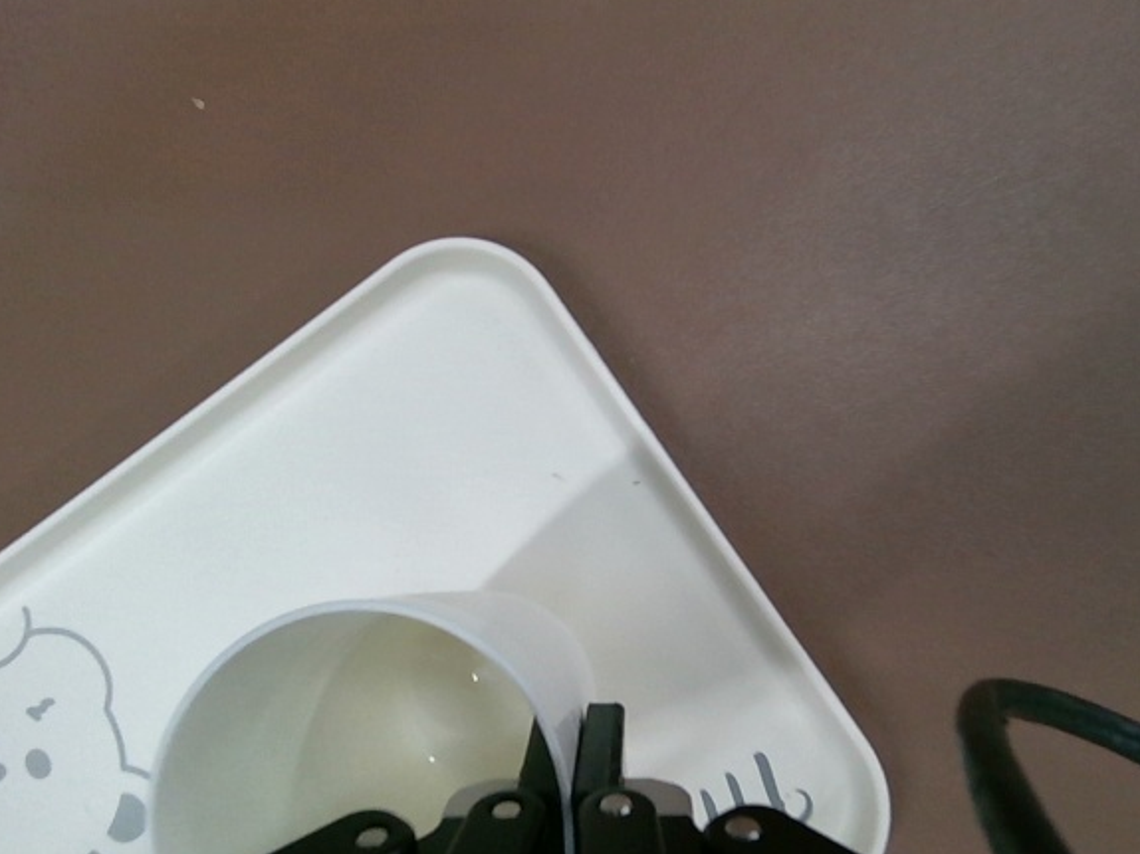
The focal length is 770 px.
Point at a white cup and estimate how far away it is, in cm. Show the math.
Location: (343, 708)
Endpoints: (155, 773), (587, 671)
Apparent size = √((587 - 155)² + (773 - 671)²) = 444 px
Physical size ≈ 10.6 cm
Depth = focal length · physical size / apparent size = 770 · 10.6 / 444 = 18.4 cm
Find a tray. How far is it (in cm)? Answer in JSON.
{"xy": [437, 440], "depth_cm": 23.1}
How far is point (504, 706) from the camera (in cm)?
21.8
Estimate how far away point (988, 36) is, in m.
0.22
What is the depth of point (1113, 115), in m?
0.22
